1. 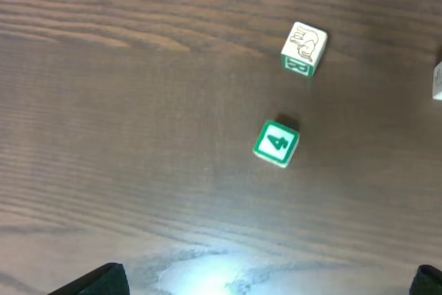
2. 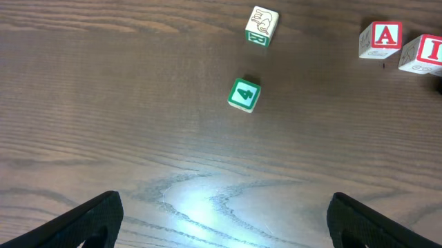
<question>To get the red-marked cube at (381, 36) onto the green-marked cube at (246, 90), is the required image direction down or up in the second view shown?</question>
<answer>Down</answer>
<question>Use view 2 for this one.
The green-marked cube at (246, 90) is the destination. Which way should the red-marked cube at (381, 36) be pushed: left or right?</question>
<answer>Left</answer>
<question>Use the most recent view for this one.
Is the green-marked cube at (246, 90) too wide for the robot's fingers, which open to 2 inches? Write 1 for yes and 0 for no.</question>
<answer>0</answer>
